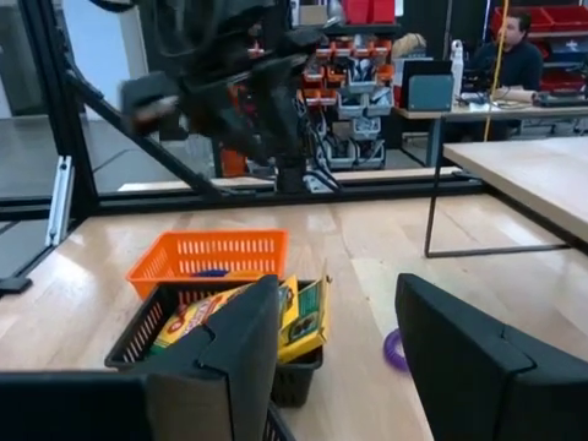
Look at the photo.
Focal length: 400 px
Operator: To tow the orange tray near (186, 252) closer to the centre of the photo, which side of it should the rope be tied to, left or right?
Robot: right
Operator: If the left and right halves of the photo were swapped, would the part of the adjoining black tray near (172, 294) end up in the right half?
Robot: yes
